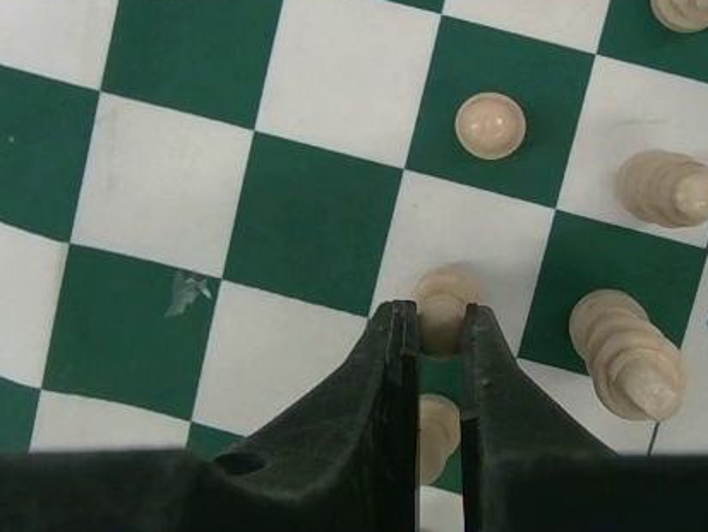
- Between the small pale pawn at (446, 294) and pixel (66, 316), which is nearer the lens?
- the small pale pawn at (446, 294)
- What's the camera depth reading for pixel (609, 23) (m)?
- 0.162 m
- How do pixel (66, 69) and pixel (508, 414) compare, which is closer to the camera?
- pixel (508, 414)
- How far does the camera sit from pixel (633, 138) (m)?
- 0.165 m
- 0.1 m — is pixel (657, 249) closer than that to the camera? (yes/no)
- no
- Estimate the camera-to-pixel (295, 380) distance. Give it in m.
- 0.188 m
